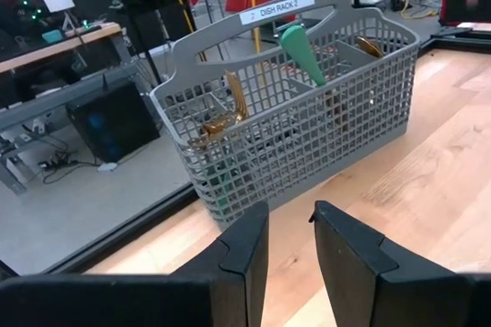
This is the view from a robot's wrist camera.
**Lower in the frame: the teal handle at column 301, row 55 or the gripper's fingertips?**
The gripper's fingertips.

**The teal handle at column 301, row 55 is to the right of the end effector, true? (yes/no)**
Yes.

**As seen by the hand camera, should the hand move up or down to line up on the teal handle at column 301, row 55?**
Up.

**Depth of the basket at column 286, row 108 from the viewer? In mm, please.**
Approximately 304 millimetres.

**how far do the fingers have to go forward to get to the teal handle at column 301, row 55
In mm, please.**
Approximately 231 millimetres.

